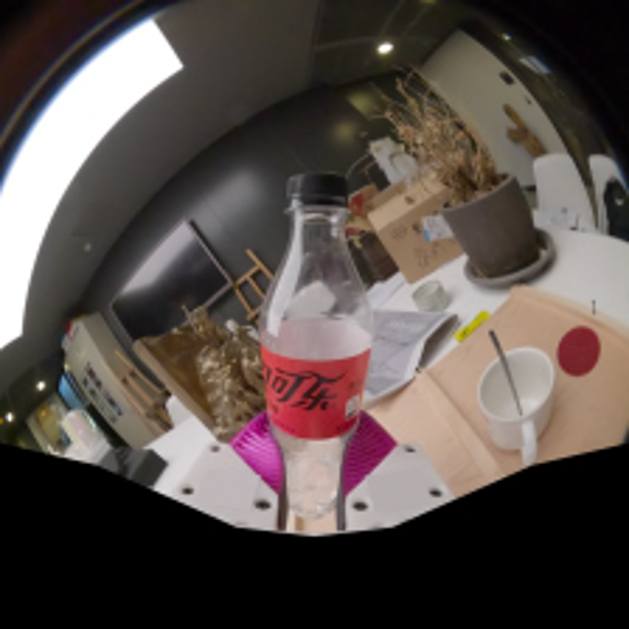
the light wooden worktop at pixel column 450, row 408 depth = 28 cm
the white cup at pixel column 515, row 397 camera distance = 19 cm
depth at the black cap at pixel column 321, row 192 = 9 cm
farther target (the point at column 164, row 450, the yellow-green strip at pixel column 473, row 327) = the point at column 164, row 450
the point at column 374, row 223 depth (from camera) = 75 cm
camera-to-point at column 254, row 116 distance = 202 cm
